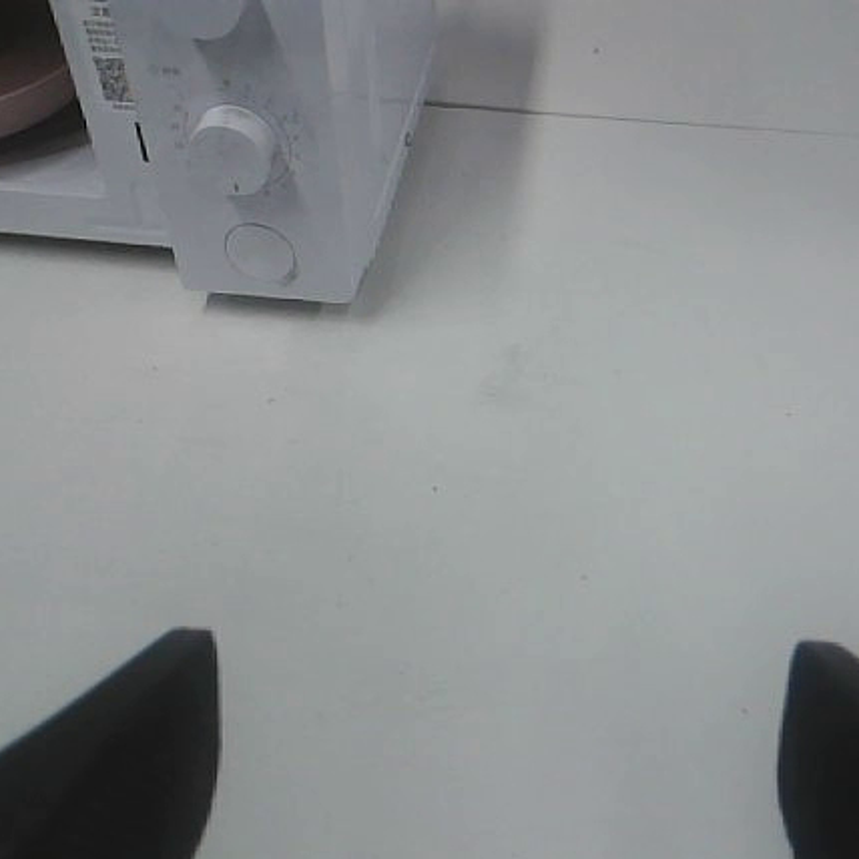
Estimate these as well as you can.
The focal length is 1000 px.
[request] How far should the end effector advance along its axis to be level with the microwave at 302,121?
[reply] 37.7 cm
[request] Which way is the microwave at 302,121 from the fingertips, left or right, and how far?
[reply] left: 8.7 cm
